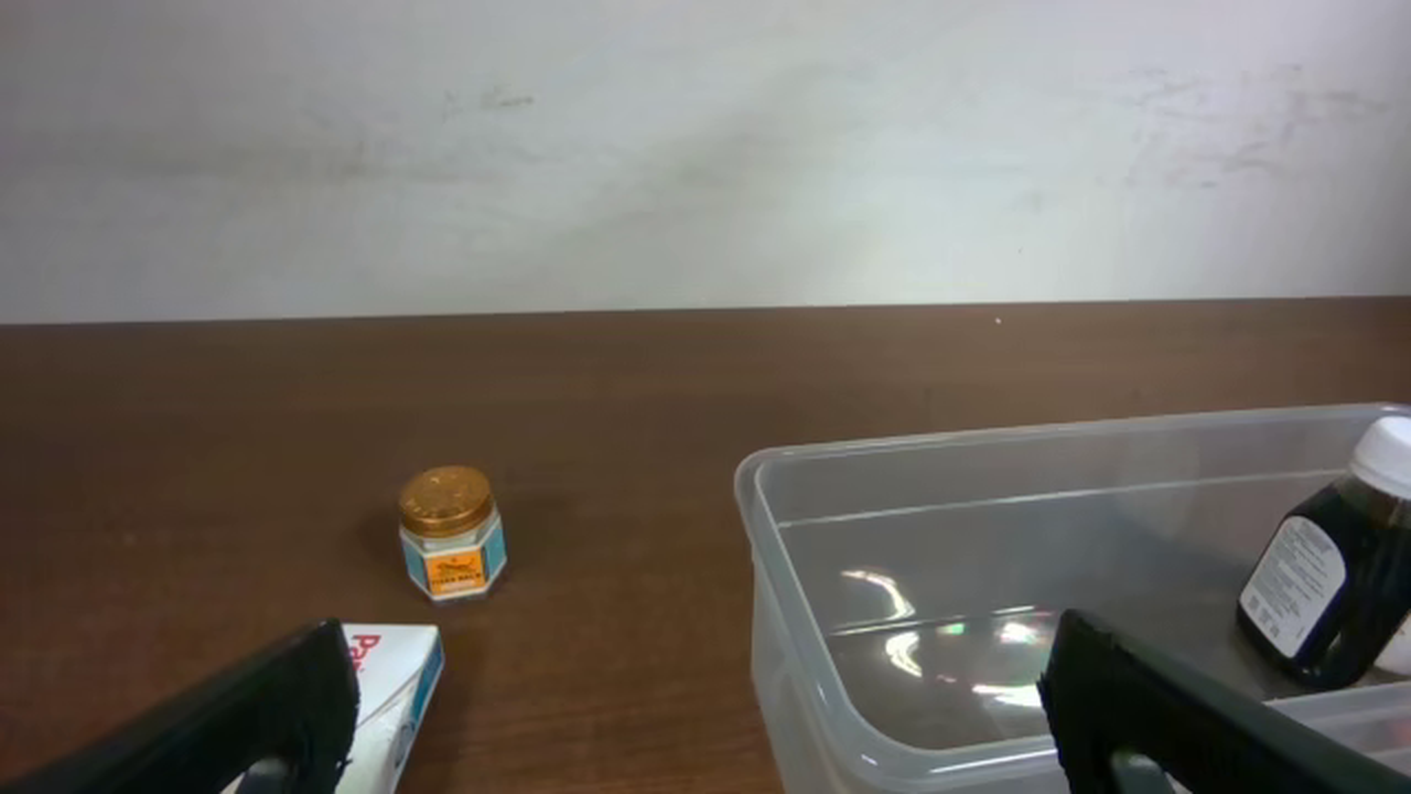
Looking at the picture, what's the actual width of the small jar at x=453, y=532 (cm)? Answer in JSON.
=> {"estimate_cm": 4.2}
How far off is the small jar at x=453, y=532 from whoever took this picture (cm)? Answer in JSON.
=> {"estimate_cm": 30.5}
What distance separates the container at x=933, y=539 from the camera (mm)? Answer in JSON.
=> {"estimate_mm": 295}
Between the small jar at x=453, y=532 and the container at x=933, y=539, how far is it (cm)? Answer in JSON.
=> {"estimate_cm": 20.2}
